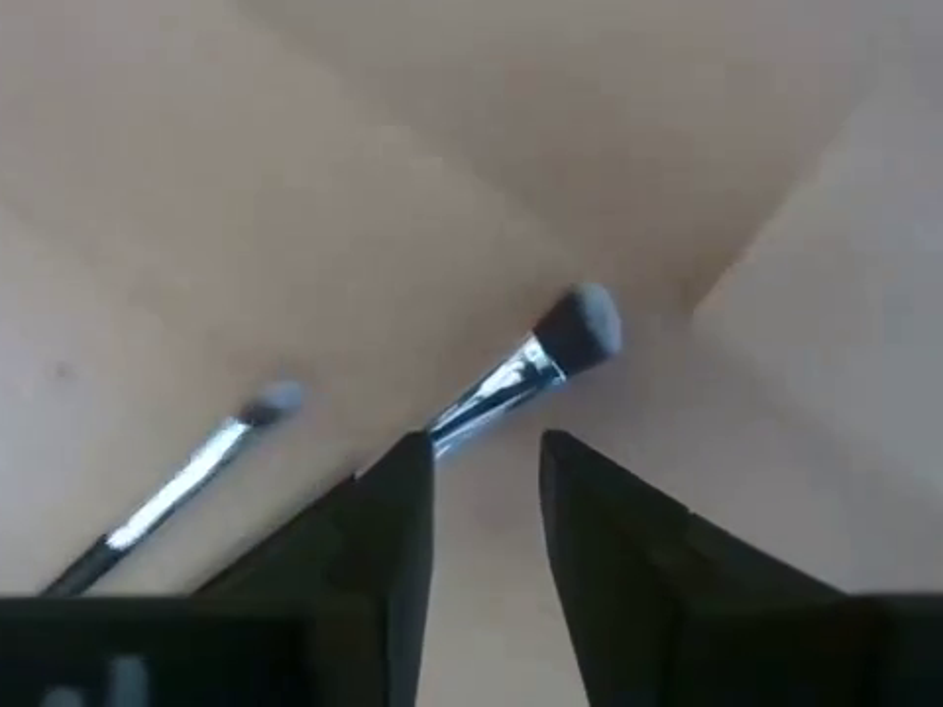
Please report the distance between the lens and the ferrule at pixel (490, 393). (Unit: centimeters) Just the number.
13.3

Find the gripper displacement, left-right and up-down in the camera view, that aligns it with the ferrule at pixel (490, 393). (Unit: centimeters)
left by 0.1, up by 0.1

